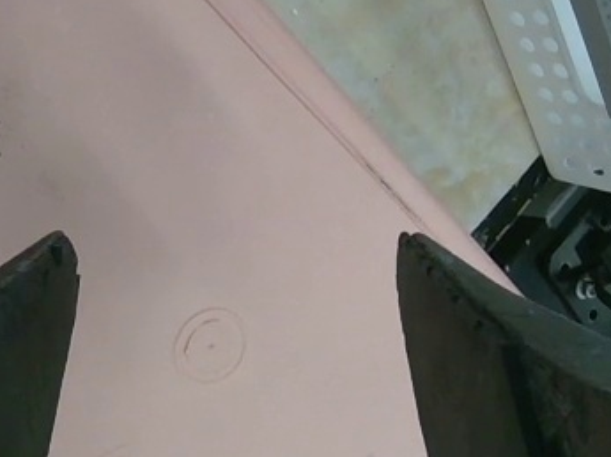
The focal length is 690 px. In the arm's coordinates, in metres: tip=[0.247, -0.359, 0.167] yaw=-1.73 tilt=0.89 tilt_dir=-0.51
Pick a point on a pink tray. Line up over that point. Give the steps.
Pink tray: pixel (92, 82)
Where the gripper would land: (153, 216)
Error right in the image ≈ -0.019 m
Error up in the image ≈ 0.041 m
Image right, in the arm's axes = (cos(yaw), sin(yaw)) = (cos(-1.73), sin(-1.73)) = (-0.159, -0.987)
Image up, in the arm's axes = (-sin(yaw), cos(yaw)) = (0.987, -0.159)
Move = error right × image right + error up × image up = -0.019 × (-0.159, -0.987) + 0.041 × (0.987, -0.159) = (0.043, 0.012) m
Target = tip + move = (0.247, -0.359) + (0.043, 0.012) = (0.290, -0.347) m
Length of the move = √(0.043² + 0.012²) = 0.045 m
Already lined up (within 0.02 m)? 0.045 ≥ 0.02, so no
